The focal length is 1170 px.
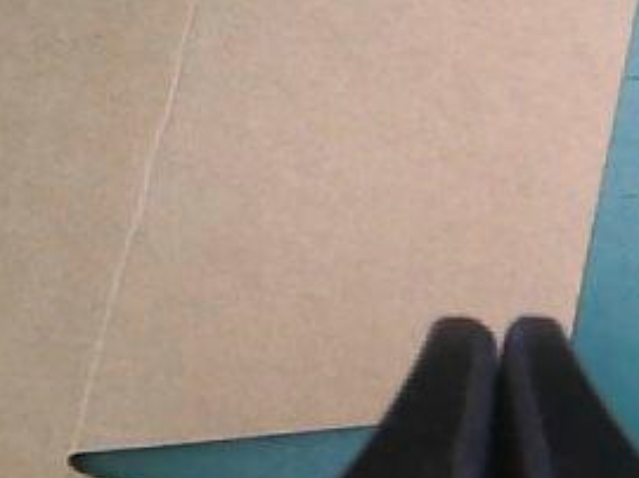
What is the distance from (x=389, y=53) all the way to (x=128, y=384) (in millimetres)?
91

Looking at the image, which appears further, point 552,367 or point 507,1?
point 507,1

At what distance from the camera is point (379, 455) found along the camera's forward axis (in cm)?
9.3

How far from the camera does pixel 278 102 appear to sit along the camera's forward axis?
0.27 m

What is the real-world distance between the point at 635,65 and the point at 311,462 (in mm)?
110

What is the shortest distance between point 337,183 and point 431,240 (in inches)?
0.97

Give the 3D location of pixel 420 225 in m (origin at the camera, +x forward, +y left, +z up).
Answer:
(0.256, -0.022, 0.003)

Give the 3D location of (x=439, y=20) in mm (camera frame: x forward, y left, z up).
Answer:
(259, -26, 49)

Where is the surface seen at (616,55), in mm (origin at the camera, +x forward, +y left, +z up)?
(251, -65, 40)

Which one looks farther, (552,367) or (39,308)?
(39,308)

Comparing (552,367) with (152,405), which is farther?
(152,405)

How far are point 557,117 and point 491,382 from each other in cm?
15.8

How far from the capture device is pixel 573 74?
0.827 ft

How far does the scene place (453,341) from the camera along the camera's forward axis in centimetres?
11.2

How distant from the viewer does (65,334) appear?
0.884 ft

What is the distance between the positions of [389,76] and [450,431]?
0.17 m

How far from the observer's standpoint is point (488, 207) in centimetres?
25.4

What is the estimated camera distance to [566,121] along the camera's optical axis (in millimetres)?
252

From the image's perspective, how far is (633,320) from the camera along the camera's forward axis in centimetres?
24.6

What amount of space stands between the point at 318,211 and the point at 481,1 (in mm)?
60

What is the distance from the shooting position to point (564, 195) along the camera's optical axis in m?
0.25
